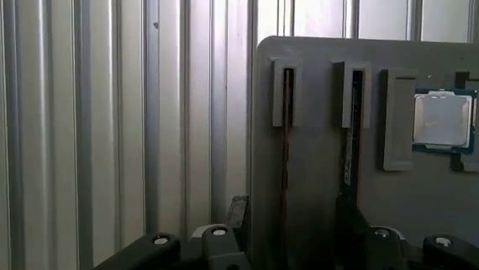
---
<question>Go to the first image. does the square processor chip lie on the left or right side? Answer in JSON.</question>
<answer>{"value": "right"}</answer>
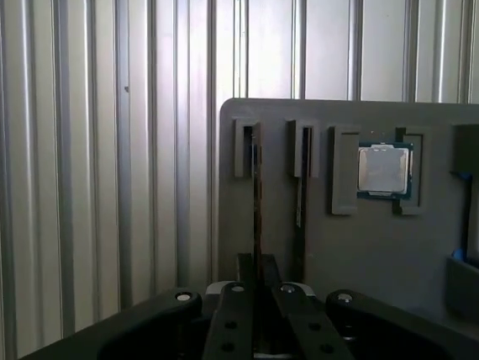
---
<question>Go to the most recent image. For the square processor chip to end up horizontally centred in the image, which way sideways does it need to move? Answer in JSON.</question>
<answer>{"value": "left"}</answer>
